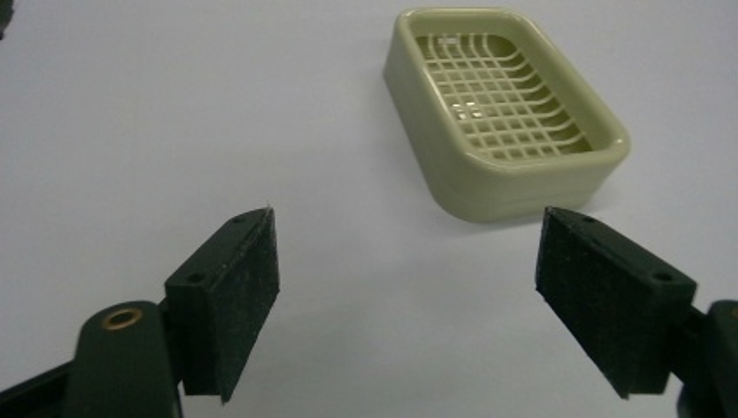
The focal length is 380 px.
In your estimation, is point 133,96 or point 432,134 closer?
point 432,134

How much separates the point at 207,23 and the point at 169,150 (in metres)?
0.11

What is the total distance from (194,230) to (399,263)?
8.3cm

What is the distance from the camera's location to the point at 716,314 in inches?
2.42

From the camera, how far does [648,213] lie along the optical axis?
0.18 metres

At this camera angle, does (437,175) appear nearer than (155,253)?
No

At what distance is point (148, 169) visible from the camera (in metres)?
0.17

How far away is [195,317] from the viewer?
0.214ft

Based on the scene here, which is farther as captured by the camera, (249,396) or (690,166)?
(690,166)

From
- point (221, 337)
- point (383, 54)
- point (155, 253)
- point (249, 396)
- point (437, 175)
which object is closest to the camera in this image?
point (221, 337)

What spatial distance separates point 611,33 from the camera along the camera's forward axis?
285 millimetres

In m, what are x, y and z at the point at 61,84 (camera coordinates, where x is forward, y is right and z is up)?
(0.190, -0.156, 0.063)

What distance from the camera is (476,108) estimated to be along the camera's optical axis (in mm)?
190

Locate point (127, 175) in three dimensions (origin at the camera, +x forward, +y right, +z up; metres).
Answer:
(0.163, -0.105, 0.015)

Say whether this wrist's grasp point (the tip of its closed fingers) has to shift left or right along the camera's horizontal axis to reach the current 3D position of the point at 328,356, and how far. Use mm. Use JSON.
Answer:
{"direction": "left", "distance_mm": 24}

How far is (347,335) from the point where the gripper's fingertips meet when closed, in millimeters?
46

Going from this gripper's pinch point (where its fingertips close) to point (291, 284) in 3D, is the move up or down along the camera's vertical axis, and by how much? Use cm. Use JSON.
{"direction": "down", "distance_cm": 2.1}

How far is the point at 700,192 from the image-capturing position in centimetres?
19.7

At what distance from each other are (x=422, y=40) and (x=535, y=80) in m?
0.07

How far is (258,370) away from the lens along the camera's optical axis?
125 millimetres

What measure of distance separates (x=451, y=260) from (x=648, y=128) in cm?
16.4

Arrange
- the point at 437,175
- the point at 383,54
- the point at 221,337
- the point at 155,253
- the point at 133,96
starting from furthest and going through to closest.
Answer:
the point at 383,54 > the point at 133,96 > the point at 437,175 > the point at 155,253 > the point at 221,337

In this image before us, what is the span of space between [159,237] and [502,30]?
212 mm

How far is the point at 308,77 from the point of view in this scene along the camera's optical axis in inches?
8.43

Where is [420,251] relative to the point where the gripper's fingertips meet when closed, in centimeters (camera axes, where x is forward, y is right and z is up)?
(4.4, 1.2, -1.0)

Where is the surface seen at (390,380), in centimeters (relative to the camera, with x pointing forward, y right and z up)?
(12.7, 0.7, -5.8)

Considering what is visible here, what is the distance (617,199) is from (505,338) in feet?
0.34
